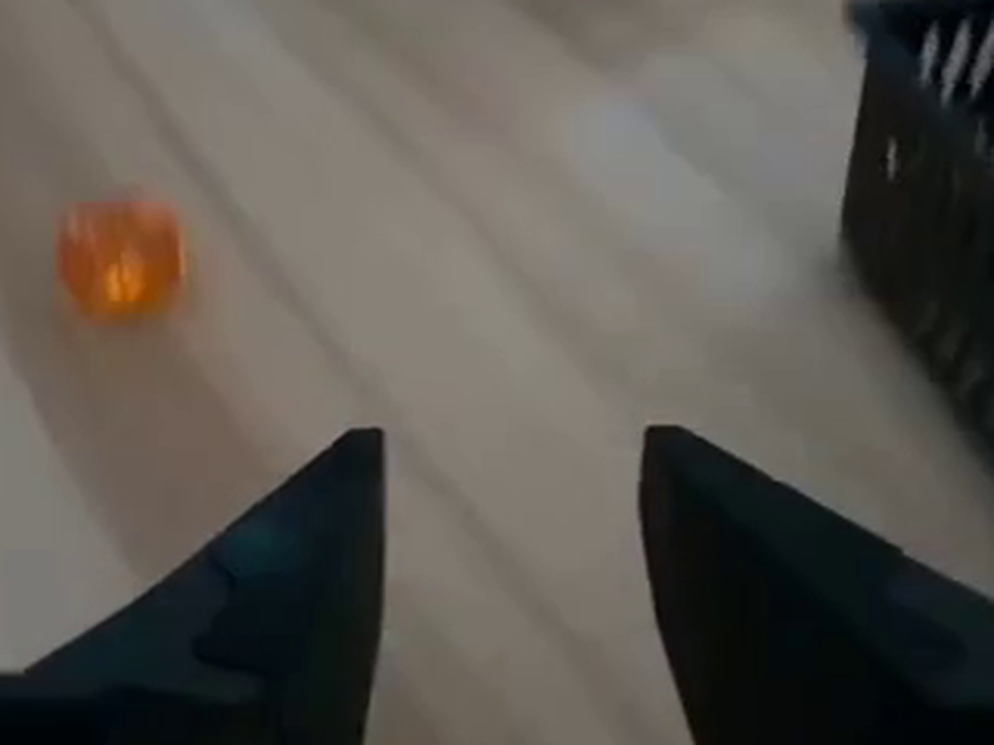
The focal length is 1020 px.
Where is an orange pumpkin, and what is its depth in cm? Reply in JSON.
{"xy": [119, 249], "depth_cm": 18.7}
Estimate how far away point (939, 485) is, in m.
0.177
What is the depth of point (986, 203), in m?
0.157
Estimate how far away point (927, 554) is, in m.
0.169
